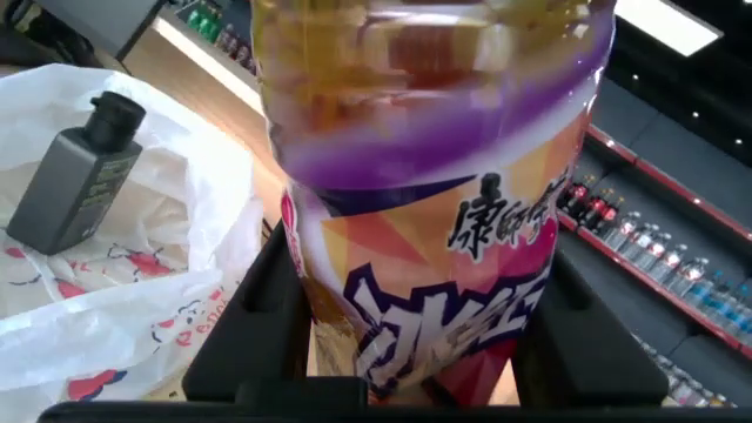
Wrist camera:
To get the bag at pixel (113, 304) out of the picture by the shortest sideways route, do I slide it right or left?
Answer:
left
Once the photo is flipped left to right, which side of the frame holds the bag at pixel (113, 304), left or right?
Answer:
right
